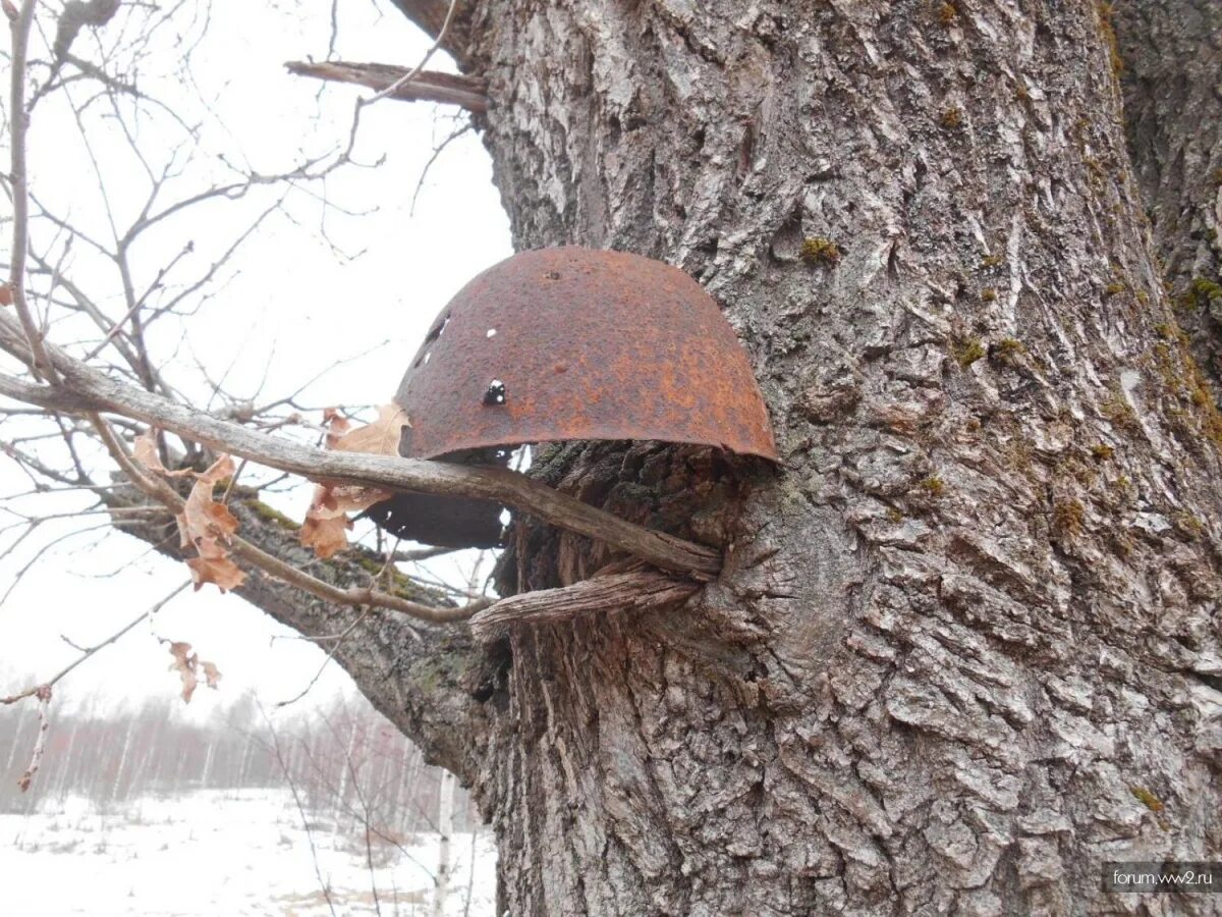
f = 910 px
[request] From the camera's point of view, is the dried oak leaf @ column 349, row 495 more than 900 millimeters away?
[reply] no
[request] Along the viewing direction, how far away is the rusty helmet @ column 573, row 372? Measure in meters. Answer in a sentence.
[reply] Looking through the camera, the rusty helmet @ column 573, row 372 is about 0.579 meters away.
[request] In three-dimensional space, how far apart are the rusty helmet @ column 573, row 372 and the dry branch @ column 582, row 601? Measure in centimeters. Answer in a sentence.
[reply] Measured in 3D, the distance from the rusty helmet @ column 573, row 372 to the dry branch @ column 582, row 601 is 16.2 centimeters.
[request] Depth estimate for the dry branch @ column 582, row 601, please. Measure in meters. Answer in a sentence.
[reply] Relative to the camera, the dry branch @ column 582, row 601 sits at a depth of 0.628 meters.
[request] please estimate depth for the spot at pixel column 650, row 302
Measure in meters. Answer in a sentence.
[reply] The distance between the lens and the spot at pixel column 650, row 302 is 0.638 meters.
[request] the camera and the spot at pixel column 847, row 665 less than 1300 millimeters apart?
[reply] yes
